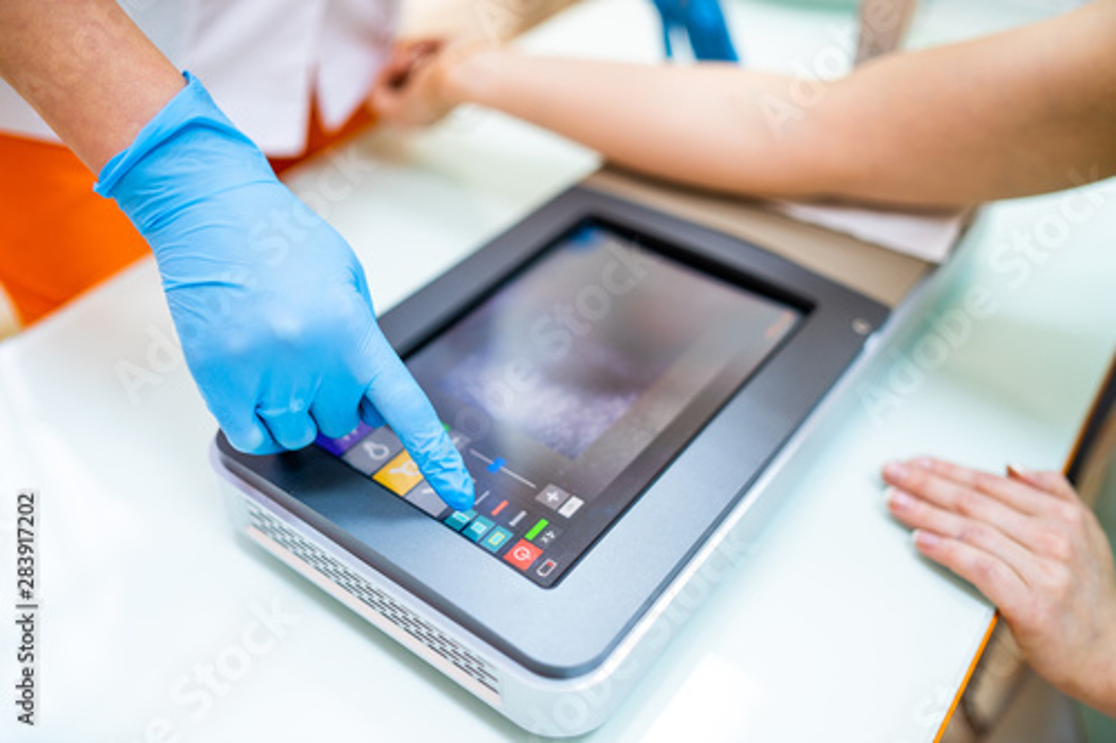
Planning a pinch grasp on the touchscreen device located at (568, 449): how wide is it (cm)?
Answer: Somewhere near 25.5 cm.
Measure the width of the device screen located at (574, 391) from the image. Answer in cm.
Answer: Best guess: 12.1 cm.
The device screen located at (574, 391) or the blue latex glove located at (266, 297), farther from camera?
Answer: The farther one is the device screen.
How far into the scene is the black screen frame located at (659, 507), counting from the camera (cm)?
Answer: The black screen frame located at (659, 507) sits about 51.6 cm away.
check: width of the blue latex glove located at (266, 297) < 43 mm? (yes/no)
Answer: no
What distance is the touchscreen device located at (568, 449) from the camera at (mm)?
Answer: 556 mm or so.
